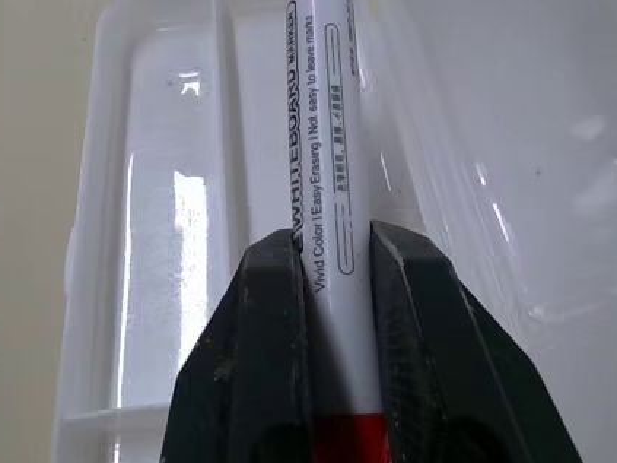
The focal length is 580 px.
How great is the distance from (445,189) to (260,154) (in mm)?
50

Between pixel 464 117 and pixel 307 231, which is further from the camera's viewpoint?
pixel 464 117

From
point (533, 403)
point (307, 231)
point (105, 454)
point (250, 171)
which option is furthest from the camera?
point (250, 171)

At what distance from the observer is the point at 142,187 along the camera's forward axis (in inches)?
6.20

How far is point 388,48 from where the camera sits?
0.170 meters

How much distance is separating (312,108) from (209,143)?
0.071 m

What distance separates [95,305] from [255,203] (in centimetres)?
4.8

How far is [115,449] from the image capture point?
126 mm

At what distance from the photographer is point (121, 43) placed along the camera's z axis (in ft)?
0.617

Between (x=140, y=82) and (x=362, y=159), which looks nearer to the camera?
(x=362, y=159)

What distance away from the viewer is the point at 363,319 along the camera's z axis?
8.4 centimetres

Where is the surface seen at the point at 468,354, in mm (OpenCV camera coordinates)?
(18, 14, 66)

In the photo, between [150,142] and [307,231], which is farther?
[150,142]

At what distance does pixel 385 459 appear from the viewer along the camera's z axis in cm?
7.9

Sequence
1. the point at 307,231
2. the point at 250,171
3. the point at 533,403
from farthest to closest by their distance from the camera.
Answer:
the point at 250,171
the point at 307,231
the point at 533,403

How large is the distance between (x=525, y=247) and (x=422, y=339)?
83mm

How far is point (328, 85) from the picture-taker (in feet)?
0.320

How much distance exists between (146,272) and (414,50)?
100mm

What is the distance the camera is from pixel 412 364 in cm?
6.8

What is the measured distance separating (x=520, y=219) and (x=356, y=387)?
0.265 ft

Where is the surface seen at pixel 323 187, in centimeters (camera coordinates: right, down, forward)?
(0.2, -0.7, 9.0)

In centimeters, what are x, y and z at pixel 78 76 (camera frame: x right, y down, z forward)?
(-7.6, -5.1, 18.3)

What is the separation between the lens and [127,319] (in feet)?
0.457
